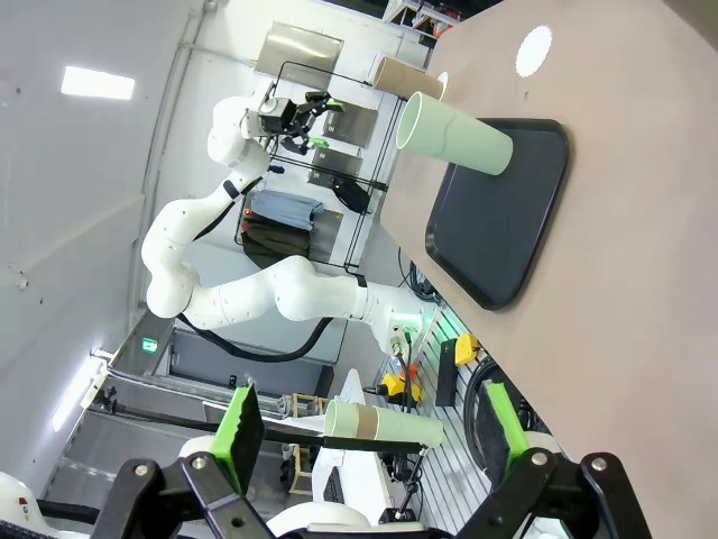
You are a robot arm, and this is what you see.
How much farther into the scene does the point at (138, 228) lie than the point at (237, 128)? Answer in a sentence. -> The distance from the camera to the point at (138, 228) exceeds that to the point at (237, 128) by 312.5 cm.
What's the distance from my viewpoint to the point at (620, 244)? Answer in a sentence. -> From the lens, the point at (620, 244) is about 33.4 cm away.
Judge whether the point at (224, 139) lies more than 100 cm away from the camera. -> No.
